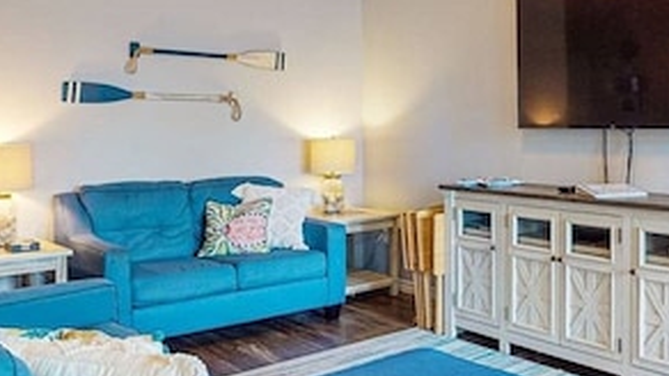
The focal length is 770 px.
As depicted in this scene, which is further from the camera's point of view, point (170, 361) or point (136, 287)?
point (136, 287)

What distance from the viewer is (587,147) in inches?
161

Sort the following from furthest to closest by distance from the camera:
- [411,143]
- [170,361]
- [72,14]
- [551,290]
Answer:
[411,143] → [72,14] → [551,290] → [170,361]

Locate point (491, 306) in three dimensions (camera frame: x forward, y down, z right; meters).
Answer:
(4.10, 0.64, 0.85)

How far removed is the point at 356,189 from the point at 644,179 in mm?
2413

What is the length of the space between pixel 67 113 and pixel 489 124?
8.26ft

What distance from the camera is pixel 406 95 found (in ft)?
17.6

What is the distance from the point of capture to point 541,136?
14.2 ft

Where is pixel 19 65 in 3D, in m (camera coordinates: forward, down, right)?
(4.36, -0.68, -1.76)

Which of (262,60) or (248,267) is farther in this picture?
(262,60)

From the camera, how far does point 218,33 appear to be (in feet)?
16.8

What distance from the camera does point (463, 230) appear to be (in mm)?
4302

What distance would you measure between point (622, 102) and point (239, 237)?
2.25 m

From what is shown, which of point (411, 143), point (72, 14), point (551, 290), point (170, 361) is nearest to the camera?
point (170, 361)

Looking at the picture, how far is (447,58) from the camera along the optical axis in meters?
5.01

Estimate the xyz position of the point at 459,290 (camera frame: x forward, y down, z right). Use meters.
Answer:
(4.31, 0.58, 0.71)

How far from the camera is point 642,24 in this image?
3.63 metres

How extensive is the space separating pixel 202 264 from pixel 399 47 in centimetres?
219

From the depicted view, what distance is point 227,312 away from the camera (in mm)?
4231

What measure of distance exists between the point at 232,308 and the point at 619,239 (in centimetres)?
207

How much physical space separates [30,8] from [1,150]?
882 millimetres

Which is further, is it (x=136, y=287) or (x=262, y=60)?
(x=262, y=60)

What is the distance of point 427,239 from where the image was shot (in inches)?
173
